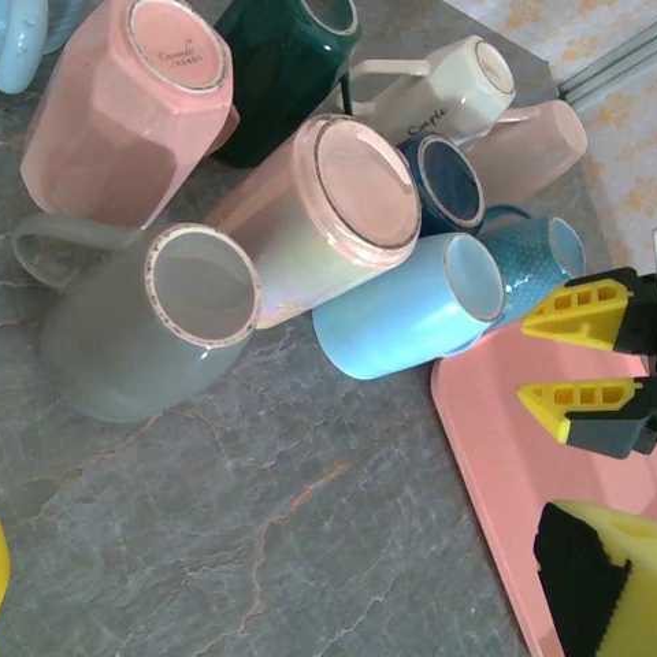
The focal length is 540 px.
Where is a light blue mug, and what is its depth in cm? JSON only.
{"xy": [424, 311], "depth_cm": 31.3}
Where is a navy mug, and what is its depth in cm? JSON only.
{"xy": [449, 185], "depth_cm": 36.8}
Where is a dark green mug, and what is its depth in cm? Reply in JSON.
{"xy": [290, 47], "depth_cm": 29.4}
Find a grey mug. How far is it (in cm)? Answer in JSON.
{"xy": [148, 325], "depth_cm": 20.0}
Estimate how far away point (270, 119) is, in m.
0.337
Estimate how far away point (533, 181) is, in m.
0.498
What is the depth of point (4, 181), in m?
0.283
